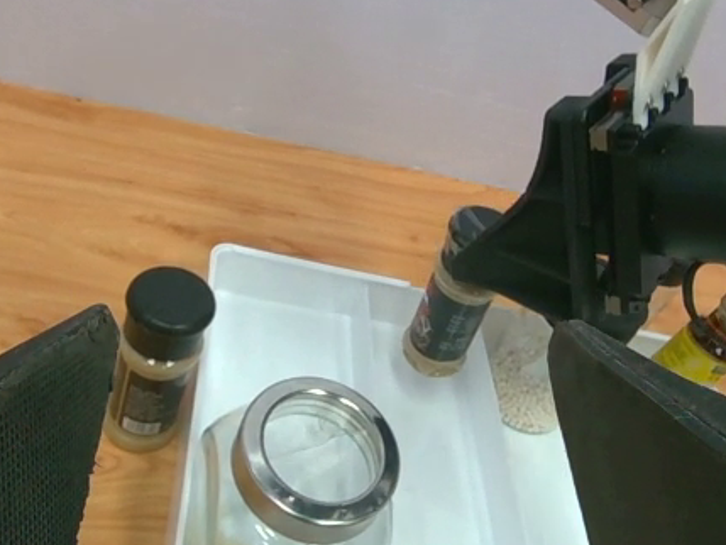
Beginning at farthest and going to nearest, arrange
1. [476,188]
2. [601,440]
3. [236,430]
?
[476,188] > [236,430] > [601,440]

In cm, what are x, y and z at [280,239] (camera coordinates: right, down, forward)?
(-6.2, -2.5, 54.4)

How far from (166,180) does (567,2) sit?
13.55 inches

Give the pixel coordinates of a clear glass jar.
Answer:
(298,522)

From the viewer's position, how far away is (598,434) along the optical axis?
0.417 feet

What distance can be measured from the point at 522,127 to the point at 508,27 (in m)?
0.103

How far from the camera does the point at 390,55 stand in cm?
58.8

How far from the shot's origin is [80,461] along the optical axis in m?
0.125

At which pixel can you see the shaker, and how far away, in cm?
(447,313), 40.7 cm

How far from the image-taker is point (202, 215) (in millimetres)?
532

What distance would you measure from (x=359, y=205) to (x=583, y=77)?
224mm

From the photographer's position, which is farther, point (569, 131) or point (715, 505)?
point (569, 131)

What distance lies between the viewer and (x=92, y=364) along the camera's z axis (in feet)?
0.425

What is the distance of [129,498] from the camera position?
1.214 feet

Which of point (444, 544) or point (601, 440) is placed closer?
point (601, 440)

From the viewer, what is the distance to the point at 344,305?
0.501m

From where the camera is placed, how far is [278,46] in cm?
57.0

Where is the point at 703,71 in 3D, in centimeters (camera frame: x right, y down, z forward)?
(29.8, -17.7, 63.9)

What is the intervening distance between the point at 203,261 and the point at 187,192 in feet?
0.234
